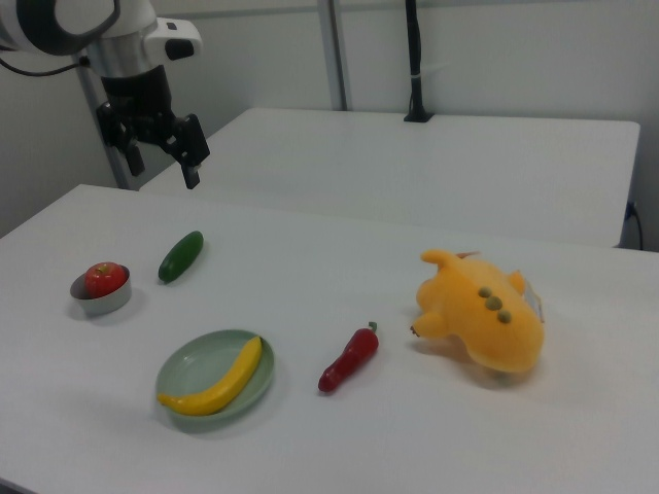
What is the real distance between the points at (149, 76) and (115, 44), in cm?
6.0
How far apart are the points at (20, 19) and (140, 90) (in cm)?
17.0
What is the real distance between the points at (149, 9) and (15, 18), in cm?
16.2
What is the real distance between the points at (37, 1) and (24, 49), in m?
0.07
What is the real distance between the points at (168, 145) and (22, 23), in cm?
23.8
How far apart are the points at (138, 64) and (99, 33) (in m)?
0.07
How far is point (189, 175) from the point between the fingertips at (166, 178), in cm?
5.5
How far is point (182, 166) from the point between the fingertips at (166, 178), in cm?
5.8
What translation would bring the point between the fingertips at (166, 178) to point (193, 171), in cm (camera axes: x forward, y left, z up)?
-4.2, -4.6, 0.5
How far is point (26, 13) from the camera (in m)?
0.58
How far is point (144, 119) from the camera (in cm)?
78.4
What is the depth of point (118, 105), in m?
0.75
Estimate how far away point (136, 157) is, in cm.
86.0
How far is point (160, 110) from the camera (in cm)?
76.2
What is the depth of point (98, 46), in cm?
69.1
